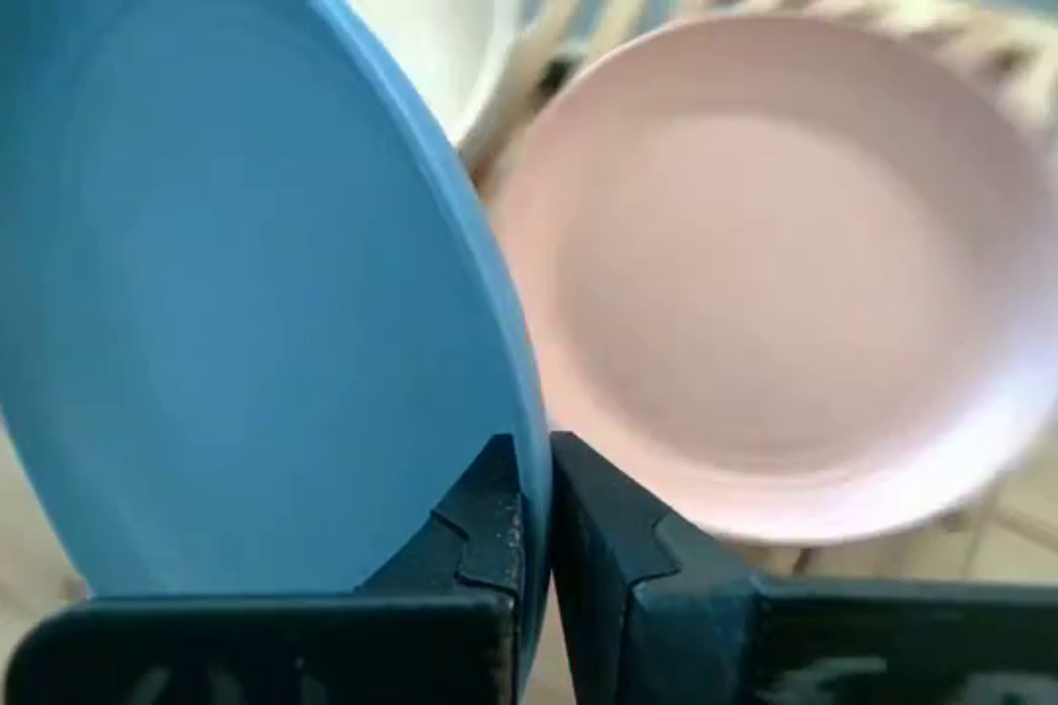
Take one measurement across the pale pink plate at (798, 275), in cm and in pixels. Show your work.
True size ~ 19.1 cm
Edge pixels: (551, 103), (1032, 442)
Size in the image = sqrt((1032 - 551)**2 + (442 - 103)**2) = 588 px
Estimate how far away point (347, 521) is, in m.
0.143
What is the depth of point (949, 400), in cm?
21.7
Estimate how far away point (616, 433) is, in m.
0.236
